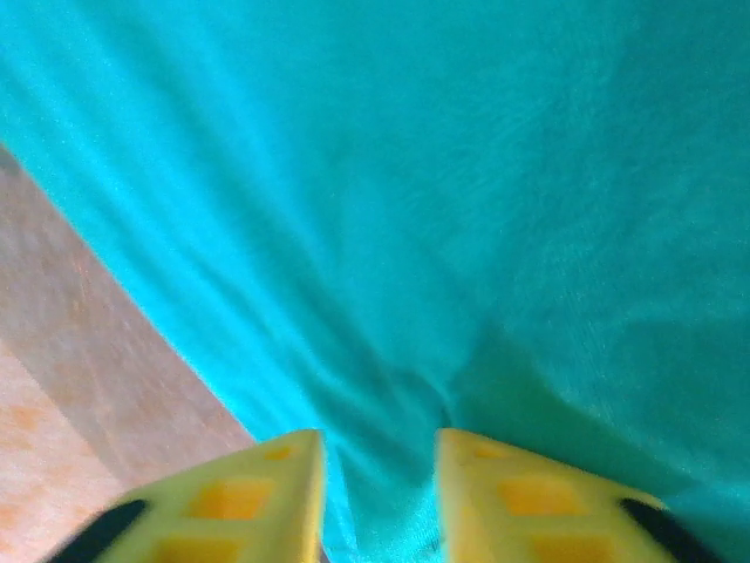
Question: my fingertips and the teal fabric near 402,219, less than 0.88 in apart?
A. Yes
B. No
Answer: B

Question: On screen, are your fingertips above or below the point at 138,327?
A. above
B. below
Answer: B

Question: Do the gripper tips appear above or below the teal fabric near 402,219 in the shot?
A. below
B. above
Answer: A

